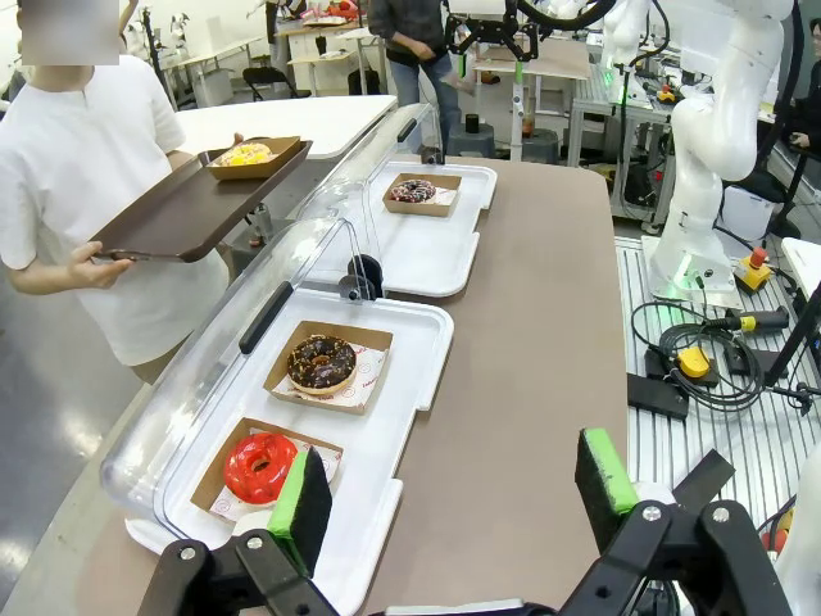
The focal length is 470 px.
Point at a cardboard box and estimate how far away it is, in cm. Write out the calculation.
Location: (372, 339)
Endpoints: (279, 355), (380, 375)
Span in the image = √((380 − 279)² + (375 − 355)²) = 103 px
Physical span ≈ 14.2 cm
Distance = focal length × physical span / span in the image = 470 × 14.2 / 103 = 64.8 cm
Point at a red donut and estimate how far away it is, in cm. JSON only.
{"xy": [258, 465], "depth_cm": 49.0}
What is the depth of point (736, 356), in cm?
72.8
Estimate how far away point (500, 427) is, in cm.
56.6
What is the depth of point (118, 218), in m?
0.582
